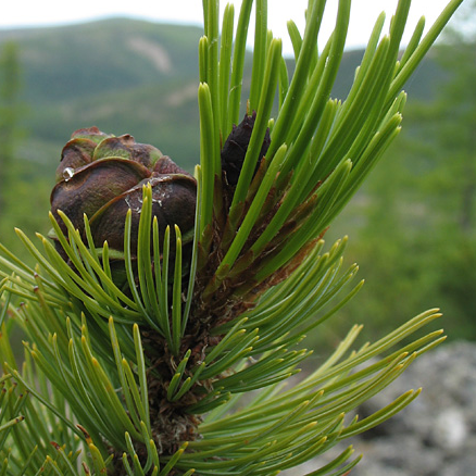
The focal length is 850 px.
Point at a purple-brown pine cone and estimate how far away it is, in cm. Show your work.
Pixel: (120, 186)
Endpoints: (57, 171), (193, 203)
Size in the image = √((193 − 57)² + (203 − 171)²) = 140 px
Physical size ≈ 2.9 cm
Distance = focal length × physical size ÷ size in the image = 850 × 2.9 ÷ 140 = 17.6 cm
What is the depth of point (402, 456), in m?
0.251
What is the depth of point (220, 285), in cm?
17.5
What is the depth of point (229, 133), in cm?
17.5
